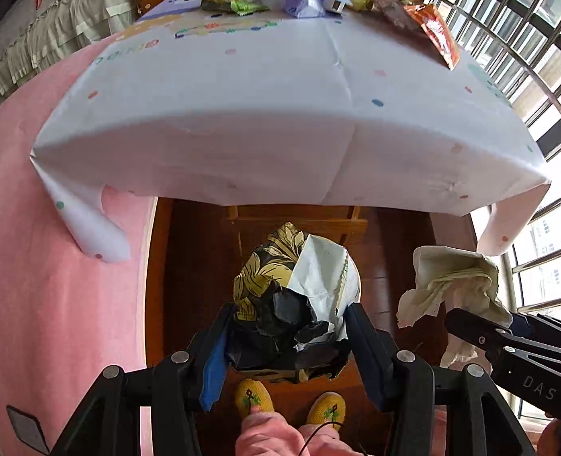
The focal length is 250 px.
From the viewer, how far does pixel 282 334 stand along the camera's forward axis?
0.089 m

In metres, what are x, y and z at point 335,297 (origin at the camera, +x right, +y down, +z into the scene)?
(0.024, 0.030, 0.102)

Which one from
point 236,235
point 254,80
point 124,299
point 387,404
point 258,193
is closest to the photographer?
point 387,404

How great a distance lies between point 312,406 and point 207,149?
74.7 cm

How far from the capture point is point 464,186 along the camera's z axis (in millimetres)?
222

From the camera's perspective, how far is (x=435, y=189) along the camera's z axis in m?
0.237

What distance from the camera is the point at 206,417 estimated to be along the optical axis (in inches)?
22.74

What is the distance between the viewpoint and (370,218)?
0.881 metres

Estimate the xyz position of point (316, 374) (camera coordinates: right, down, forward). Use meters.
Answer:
(0.016, 0.064, 0.095)

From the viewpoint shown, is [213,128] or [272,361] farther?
[213,128]

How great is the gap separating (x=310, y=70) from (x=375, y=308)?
0.767 meters

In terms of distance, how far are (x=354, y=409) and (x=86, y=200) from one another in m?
0.865

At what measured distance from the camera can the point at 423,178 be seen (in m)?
0.220

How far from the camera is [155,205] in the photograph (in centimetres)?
51.0

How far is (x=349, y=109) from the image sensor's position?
6.23 inches

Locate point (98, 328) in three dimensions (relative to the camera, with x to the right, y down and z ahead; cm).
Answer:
(-27.1, 13.8, 26.9)

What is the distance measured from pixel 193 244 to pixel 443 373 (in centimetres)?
80.7

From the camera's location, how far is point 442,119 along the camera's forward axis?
0.163 metres

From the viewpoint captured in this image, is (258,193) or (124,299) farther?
(124,299)

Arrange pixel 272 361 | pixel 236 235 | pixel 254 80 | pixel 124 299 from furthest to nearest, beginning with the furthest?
1. pixel 236 235
2. pixel 124 299
3. pixel 254 80
4. pixel 272 361

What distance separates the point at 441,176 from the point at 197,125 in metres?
0.231

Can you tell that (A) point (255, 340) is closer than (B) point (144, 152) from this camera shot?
Yes

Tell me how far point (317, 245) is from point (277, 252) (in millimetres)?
19
